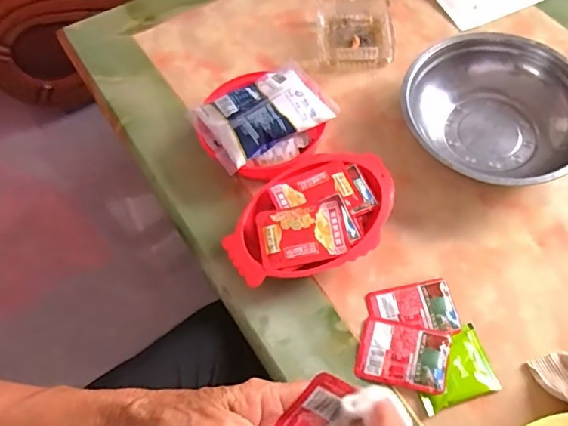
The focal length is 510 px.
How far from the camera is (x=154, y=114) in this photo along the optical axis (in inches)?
31.03

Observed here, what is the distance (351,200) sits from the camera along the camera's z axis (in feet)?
2.05

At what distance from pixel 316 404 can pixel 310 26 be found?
68.8 cm

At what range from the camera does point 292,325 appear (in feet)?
2.00

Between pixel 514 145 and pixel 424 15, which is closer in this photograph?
pixel 514 145

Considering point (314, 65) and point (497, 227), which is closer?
point (497, 227)

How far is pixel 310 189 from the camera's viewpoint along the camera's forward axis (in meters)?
0.63

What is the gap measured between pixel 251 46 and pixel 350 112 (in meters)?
0.21

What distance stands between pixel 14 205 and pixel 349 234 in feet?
4.11

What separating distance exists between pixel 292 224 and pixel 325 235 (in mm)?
40

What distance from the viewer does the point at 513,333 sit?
558 mm

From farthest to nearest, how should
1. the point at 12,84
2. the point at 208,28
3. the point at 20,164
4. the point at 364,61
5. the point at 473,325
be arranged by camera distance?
the point at 20,164 > the point at 12,84 > the point at 208,28 > the point at 364,61 > the point at 473,325

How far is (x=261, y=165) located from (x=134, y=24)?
0.41 metres

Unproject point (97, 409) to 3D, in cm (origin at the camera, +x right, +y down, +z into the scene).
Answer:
(-11.5, 12.4, 34.6)

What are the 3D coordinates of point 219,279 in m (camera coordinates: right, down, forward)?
(-0.075, 0.082, 0.647)

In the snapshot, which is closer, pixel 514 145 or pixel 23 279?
pixel 514 145

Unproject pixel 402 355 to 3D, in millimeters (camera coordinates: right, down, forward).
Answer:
(134, 159, 559)

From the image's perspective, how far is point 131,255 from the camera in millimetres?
1558

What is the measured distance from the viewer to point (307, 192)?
24.76 inches

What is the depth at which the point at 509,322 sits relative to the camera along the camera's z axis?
22.26 inches

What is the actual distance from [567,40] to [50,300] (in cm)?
144.0

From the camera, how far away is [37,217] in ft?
5.11

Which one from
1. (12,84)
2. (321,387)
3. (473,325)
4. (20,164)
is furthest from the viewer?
(20,164)
